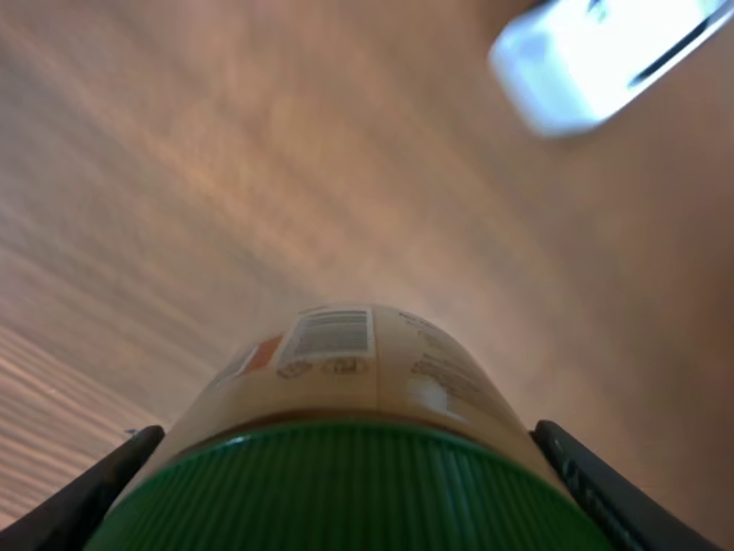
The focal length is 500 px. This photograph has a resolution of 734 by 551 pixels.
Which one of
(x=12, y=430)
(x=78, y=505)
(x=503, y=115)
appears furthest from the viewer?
(x=503, y=115)

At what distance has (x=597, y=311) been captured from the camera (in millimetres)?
476

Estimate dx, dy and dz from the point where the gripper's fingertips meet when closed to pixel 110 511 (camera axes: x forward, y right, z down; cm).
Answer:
(-3.1, -3.0, -0.3)

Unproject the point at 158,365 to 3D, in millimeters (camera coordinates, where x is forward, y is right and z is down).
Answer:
(308, -132, 56)

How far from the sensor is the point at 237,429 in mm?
67

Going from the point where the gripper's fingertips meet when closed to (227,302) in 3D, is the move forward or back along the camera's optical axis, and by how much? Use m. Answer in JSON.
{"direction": "forward", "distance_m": 0.225}

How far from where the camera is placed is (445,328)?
401mm

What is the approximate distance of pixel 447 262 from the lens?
388 mm

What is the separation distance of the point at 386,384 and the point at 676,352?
1.900ft

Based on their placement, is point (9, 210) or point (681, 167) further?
point (681, 167)

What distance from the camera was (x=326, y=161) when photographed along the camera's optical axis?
0.330 metres

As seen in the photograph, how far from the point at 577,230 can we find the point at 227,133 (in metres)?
0.309

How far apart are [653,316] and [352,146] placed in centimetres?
37.4

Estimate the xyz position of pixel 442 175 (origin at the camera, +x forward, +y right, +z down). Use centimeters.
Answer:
(37.1, 5.6, -7.4)

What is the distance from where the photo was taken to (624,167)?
452 millimetres

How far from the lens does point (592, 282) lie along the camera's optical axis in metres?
0.465

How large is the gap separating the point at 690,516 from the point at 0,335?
29.93 inches

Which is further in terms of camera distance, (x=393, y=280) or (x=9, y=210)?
(x=393, y=280)

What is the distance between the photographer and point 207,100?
29.1 centimetres

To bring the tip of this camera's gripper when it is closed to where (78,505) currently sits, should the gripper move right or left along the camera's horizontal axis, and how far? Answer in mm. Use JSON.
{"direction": "left", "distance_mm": 33}

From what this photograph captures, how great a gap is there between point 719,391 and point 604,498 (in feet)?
2.182

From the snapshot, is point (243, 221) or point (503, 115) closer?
point (243, 221)

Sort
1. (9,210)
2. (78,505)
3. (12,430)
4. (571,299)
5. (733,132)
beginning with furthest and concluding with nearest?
1. (733,132)
2. (571,299)
3. (12,430)
4. (9,210)
5. (78,505)

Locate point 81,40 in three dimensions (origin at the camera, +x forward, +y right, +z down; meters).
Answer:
(0.257, -0.152, -0.125)

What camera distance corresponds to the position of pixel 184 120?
28.7 centimetres

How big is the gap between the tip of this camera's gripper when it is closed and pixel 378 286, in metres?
0.273

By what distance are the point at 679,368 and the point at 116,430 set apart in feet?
1.832
